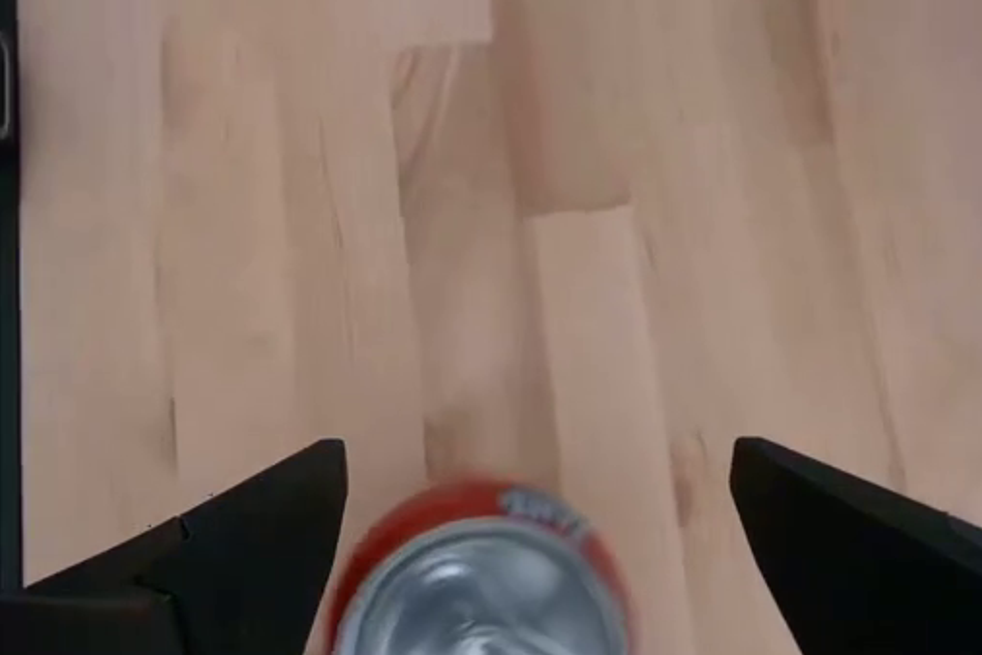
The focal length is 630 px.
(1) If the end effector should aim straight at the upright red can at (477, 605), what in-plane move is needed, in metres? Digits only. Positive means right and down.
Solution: (-0.012, 0.025)
